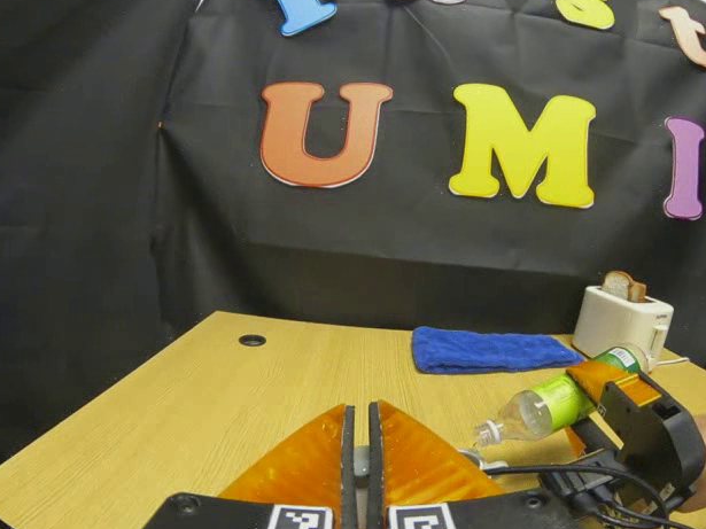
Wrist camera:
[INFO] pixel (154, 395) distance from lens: 43.1 cm
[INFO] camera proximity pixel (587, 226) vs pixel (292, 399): Pixel (292, 399)
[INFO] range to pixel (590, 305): 66.7 cm
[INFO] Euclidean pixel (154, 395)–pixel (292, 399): 20.0 cm
